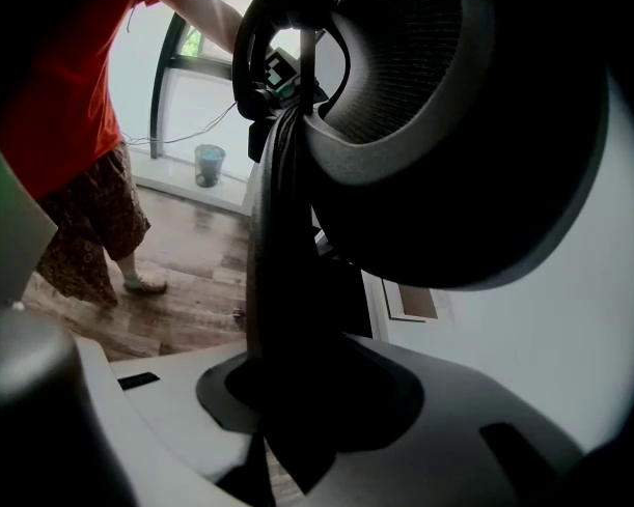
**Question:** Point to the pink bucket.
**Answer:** not in the image

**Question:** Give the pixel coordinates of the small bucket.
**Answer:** (211, 164)

